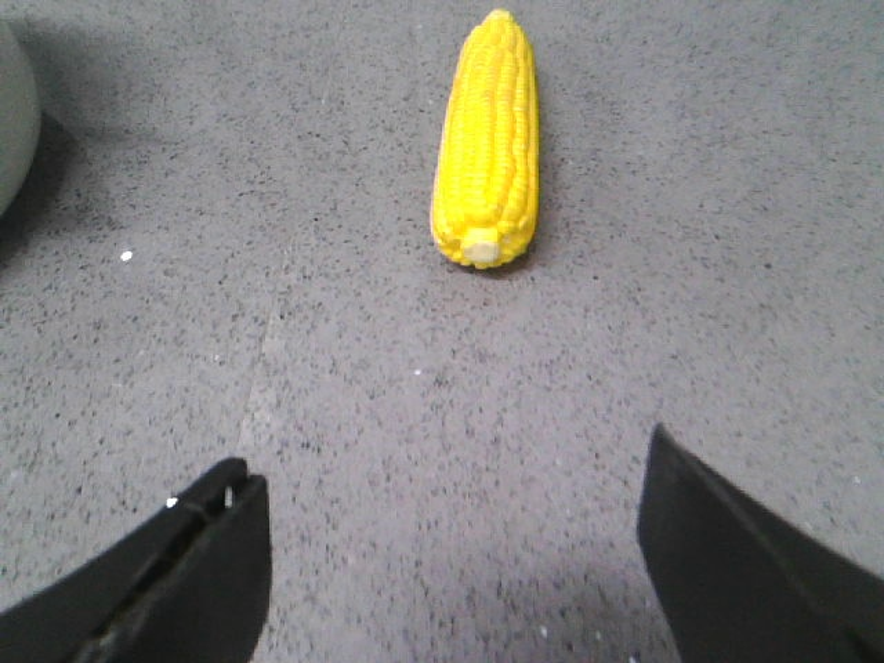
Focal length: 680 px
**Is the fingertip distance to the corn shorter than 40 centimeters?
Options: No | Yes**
Yes

